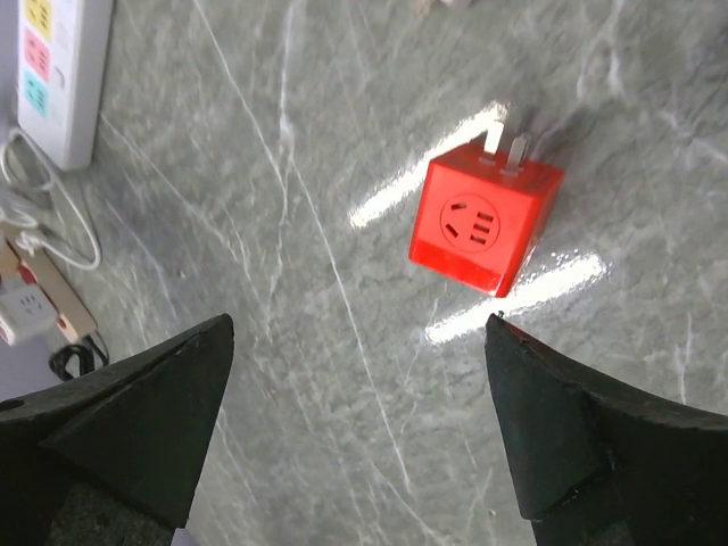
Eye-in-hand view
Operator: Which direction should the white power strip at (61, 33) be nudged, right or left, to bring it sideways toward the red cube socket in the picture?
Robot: right
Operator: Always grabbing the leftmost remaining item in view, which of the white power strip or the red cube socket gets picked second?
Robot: the red cube socket
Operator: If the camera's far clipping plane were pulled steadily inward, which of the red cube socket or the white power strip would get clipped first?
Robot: the white power strip
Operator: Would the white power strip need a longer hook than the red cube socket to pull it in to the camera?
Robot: yes
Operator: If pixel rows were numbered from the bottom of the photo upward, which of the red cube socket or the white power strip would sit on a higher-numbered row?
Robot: the white power strip
